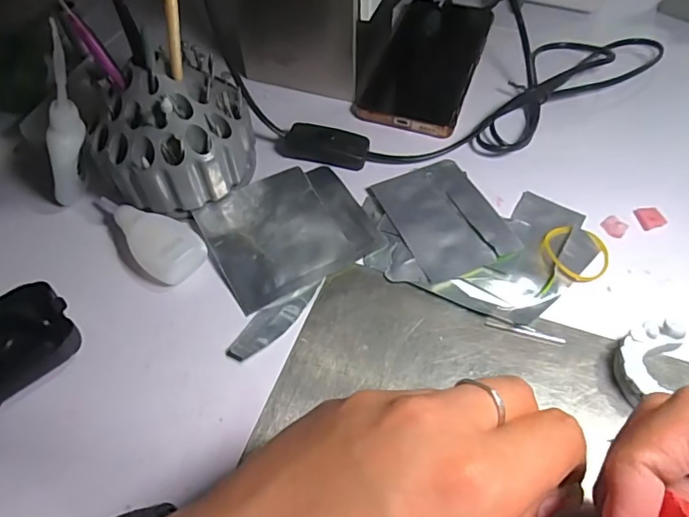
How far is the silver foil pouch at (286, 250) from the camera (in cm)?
32.7
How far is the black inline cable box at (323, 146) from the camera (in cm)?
36.4
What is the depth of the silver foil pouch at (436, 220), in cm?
33.0
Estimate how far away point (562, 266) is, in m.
0.310
